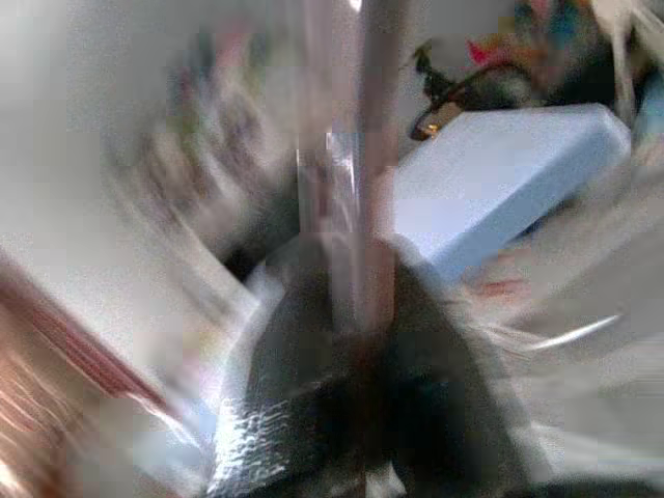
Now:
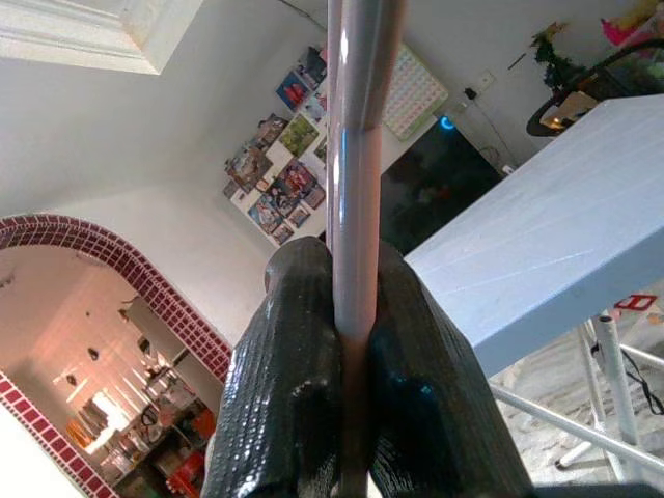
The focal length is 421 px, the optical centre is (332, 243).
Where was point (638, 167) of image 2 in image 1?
[471, 173]
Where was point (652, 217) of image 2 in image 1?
[470, 216]
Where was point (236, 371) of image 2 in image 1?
on the gripper
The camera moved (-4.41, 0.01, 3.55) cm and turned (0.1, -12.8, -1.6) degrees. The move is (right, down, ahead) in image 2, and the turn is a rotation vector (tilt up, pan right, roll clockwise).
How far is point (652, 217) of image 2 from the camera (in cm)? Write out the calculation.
In image 1: (470, 216)
Lens distortion: small
Corrected for the turn = (470, 216) rotated by (-0.1, 12.8, 1.6) degrees = (585, 220)
Parallax in x = 585 − 652 = -67 px
Pixels from centre = 585 − 332 = 253 px
Depth = (focal length × move right − pixels from centre × move ahead) / parallax = (421 × (-4.41) − 253 × 3.55) / (-67) = (-1856.61 − 898.15) / (-67) = -2754.76 / (-67) = 41.1 cm
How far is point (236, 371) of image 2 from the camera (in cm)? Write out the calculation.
In image 1: it moves with the camera, so can't triangulate
Depth ≈ 5.9 cm
